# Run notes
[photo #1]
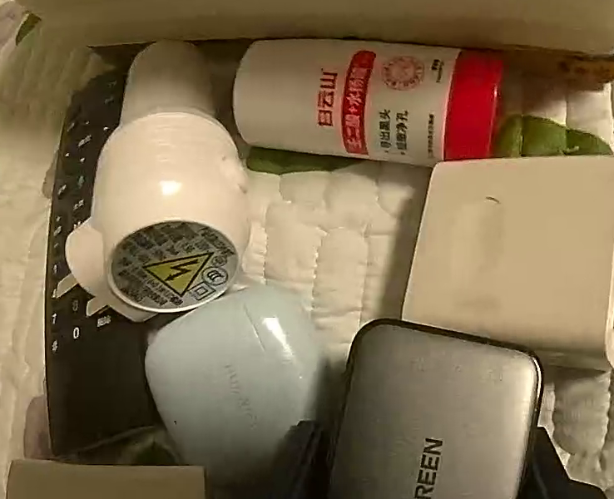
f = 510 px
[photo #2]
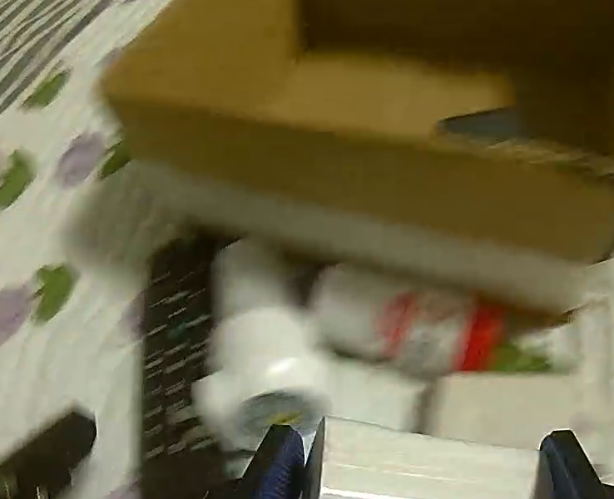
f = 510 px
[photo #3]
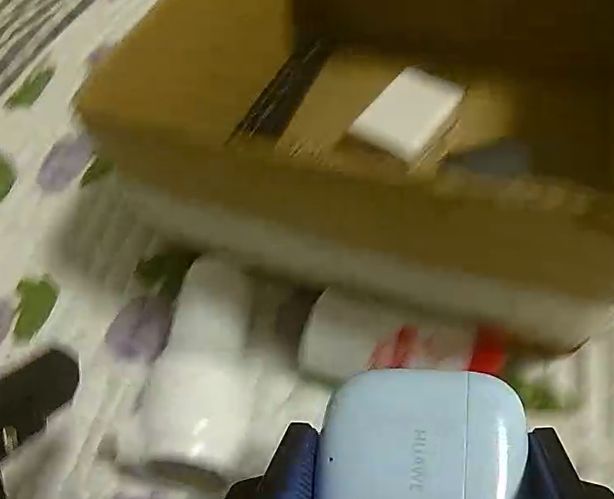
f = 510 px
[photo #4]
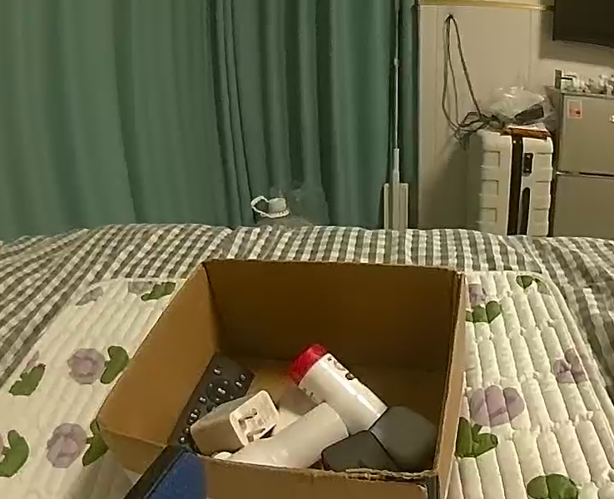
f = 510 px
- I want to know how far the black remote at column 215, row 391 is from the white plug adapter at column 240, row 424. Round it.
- 8 centimeters
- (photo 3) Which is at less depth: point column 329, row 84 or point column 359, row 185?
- point column 359, row 185
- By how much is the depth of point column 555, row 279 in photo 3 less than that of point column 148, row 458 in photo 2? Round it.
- 5 centimeters
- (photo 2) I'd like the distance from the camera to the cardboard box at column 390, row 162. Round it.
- 16 centimeters
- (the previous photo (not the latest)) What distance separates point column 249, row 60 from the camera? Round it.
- 29 centimeters
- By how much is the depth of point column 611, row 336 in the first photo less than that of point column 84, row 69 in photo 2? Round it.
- 28 centimeters
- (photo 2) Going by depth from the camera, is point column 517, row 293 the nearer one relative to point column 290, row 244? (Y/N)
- Y
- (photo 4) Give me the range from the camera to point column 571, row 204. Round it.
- 170 centimeters
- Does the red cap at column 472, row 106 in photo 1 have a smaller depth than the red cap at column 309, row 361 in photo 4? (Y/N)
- Y
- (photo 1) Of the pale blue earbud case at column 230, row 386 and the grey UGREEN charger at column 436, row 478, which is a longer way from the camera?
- the pale blue earbud case
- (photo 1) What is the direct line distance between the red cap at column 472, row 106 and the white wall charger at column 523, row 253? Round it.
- 4 centimeters
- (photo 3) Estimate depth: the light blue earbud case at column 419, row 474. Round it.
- 9 centimeters
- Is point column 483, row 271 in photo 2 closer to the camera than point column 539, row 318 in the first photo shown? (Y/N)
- N
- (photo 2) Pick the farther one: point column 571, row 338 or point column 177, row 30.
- point column 177, row 30
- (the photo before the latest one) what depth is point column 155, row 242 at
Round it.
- 27 centimeters
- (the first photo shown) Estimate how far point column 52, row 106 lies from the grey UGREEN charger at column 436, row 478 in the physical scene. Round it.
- 22 centimeters
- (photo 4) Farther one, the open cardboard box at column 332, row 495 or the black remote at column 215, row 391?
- the black remote
